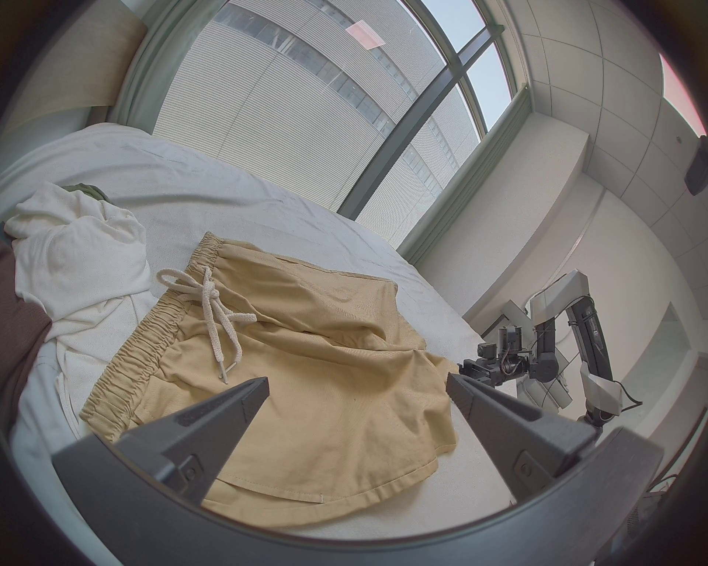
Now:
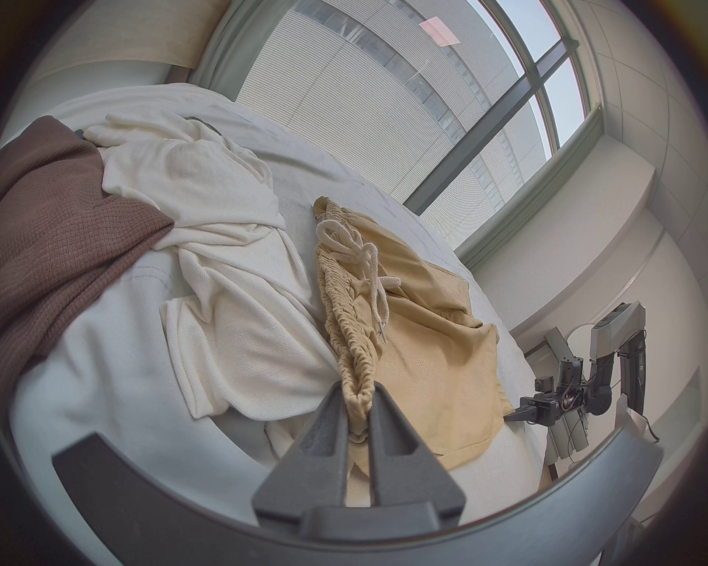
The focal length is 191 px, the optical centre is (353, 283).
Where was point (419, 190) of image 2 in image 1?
[353, 192]
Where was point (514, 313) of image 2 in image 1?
[465, 297]
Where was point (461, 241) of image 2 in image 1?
[404, 236]
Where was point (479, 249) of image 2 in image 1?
[422, 240]
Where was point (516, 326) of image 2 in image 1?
[469, 309]
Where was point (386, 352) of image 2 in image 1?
hidden
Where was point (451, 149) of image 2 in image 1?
[378, 149]
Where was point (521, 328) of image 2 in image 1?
[475, 309]
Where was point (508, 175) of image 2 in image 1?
[439, 166]
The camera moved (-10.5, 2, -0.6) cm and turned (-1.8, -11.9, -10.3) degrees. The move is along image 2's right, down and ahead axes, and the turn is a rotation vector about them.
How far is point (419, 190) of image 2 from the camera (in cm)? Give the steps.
Same point in image 1: (353, 192)
Lens distortion: too large to triangulate
Depth ≈ 132.7 cm
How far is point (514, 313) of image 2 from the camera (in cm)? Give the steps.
Same point in image 1: (465, 297)
Lens distortion: too large to triangulate
Depth ≈ 153.4 cm
